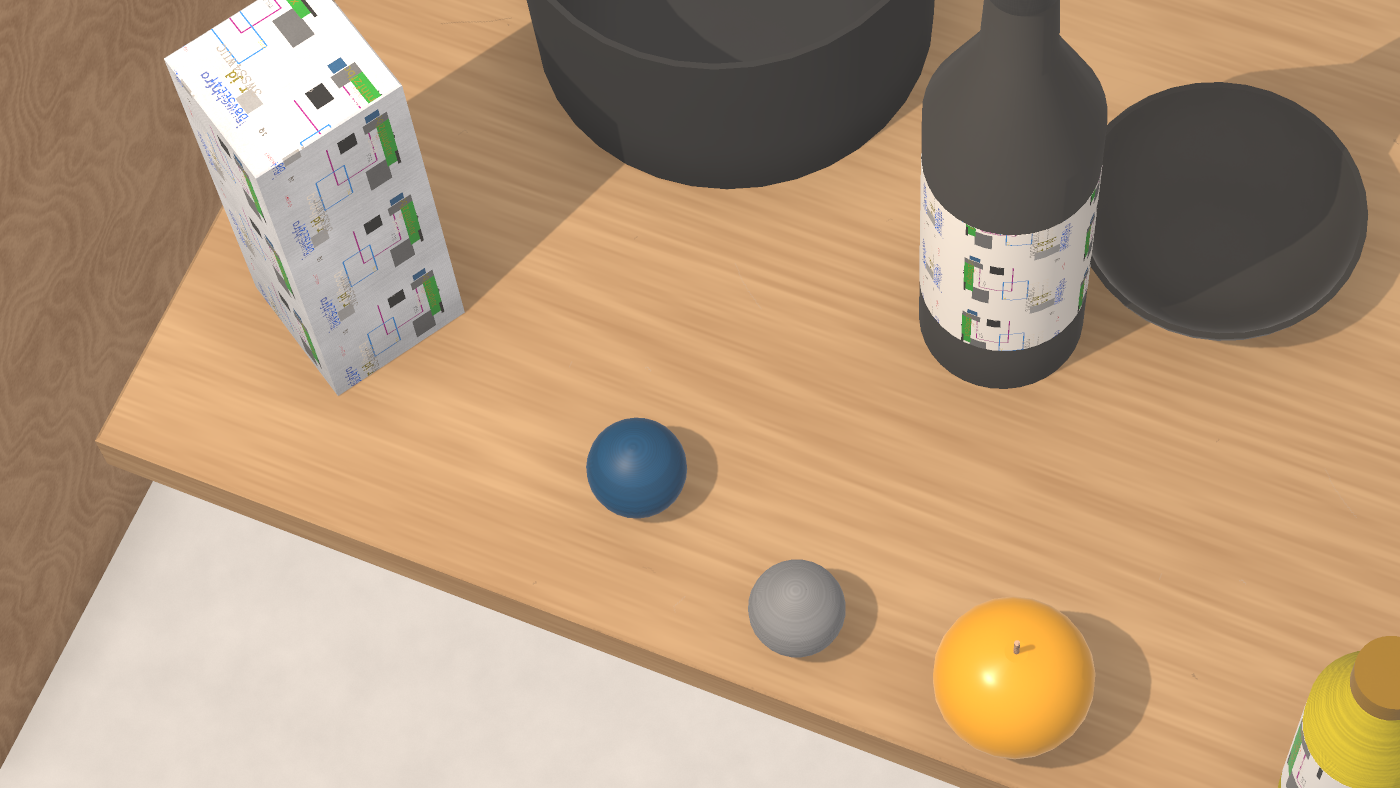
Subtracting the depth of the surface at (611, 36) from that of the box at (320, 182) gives -0.7 feet.
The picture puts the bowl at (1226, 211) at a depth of 4.8 feet.
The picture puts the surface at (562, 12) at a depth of 4.6 feet.
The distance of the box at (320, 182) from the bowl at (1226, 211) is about 1.4 feet.
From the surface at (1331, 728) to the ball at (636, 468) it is 1.1 feet.
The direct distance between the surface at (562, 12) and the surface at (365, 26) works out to 0.6 feet.
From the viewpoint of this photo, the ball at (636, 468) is 4.6 feet away.
